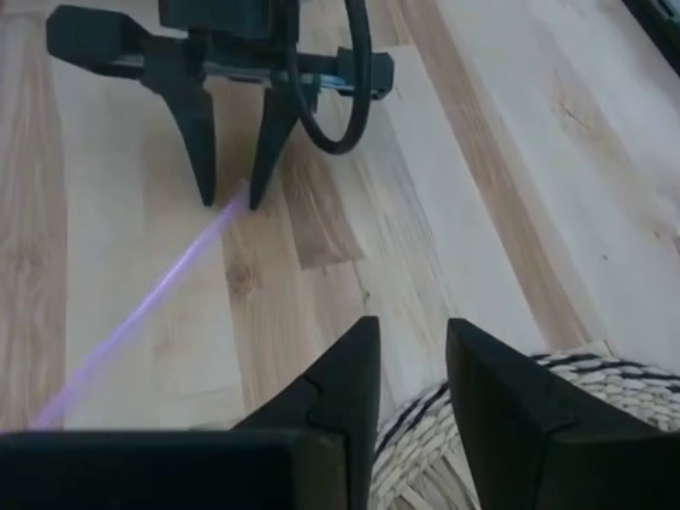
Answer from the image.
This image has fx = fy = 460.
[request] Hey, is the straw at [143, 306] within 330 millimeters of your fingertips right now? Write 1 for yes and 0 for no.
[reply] 1
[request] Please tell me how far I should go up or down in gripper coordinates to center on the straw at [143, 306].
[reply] 64 millimeters down
